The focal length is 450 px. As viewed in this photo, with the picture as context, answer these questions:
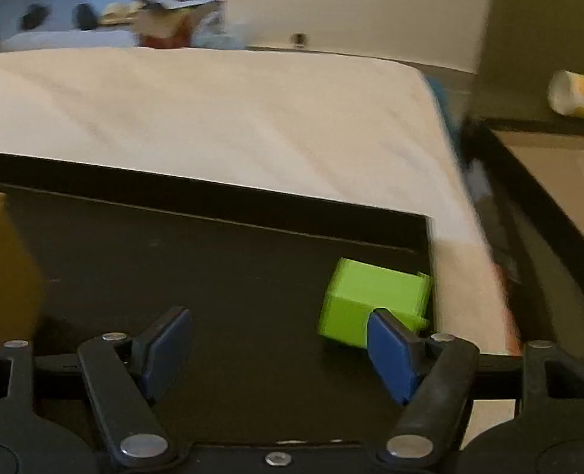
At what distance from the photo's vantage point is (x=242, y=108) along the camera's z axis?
0.420m

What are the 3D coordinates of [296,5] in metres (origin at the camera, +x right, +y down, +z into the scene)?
(0.018, -0.723, 1.284)

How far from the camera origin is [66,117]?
40.3 cm

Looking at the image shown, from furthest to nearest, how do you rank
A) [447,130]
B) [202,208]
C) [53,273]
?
[447,130] > [202,208] > [53,273]

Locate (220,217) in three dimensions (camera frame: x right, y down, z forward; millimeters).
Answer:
(-50, -14, 319)

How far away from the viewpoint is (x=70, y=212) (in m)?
0.315

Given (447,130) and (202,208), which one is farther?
(447,130)

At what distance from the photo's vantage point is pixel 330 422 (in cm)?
22.3

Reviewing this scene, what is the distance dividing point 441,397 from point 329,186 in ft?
0.923

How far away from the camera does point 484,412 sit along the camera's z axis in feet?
0.712

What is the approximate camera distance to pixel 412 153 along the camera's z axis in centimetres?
37.3

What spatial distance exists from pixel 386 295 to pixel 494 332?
0.084 m

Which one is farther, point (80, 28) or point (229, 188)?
point (80, 28)

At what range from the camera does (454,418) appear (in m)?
0.065

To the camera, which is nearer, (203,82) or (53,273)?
(53,273)

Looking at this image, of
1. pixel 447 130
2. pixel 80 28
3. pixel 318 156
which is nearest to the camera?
pixel 318 156

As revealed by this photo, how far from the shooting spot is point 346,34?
53.09 inches

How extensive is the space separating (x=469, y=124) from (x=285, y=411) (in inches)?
18.12

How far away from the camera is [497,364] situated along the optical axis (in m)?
0.087

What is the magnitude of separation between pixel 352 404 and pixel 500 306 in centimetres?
11.6

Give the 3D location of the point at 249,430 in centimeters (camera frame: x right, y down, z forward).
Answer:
(-2.1, 10.0, 21.8)

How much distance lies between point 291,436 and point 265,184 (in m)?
0.193

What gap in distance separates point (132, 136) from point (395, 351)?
0.350 m
